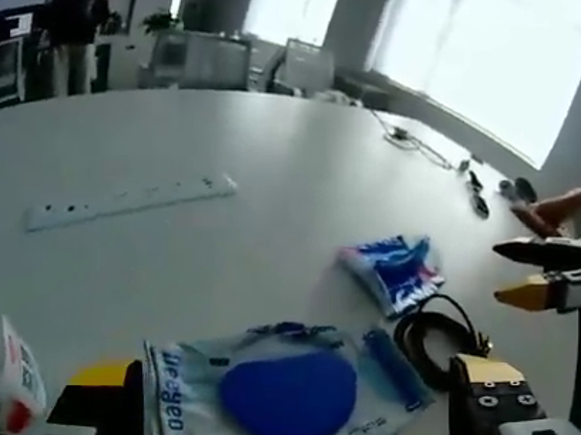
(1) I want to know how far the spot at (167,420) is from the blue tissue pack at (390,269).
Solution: About 269 millimeters
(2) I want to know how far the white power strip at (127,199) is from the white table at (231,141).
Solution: About 280 millimeters
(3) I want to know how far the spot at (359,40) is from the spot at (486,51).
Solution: About 1178 millimeters
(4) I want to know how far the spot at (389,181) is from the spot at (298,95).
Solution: About 1284 millimeters
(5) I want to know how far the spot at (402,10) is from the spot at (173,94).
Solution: About 2354 millimeters
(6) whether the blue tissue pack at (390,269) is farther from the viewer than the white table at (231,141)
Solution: Nope
